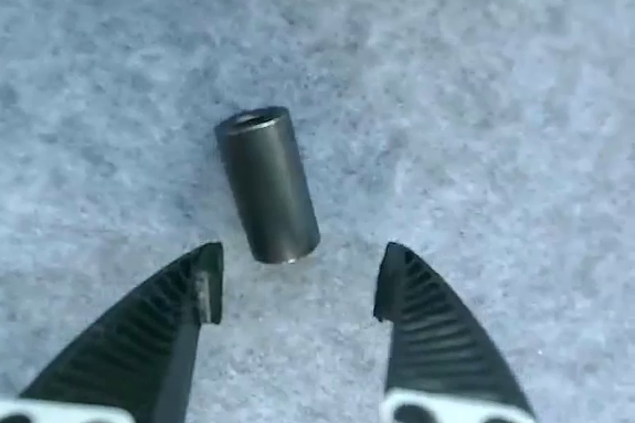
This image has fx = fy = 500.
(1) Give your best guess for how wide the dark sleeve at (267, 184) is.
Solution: 0.018m
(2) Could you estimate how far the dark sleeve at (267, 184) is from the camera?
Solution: 0.117m
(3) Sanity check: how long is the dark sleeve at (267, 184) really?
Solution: 0.038m
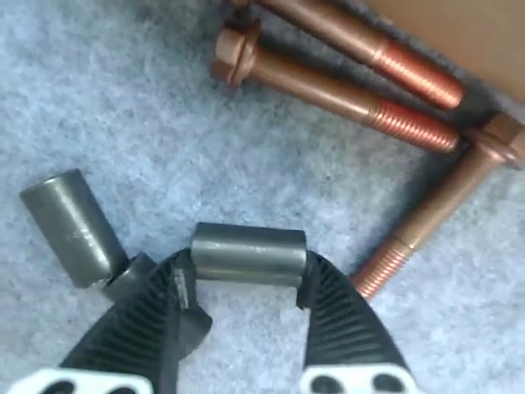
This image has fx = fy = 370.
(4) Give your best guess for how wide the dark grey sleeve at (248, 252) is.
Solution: 0.016m
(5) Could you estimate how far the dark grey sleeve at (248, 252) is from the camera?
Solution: 0.104m
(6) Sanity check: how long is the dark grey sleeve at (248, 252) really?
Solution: 0.033m
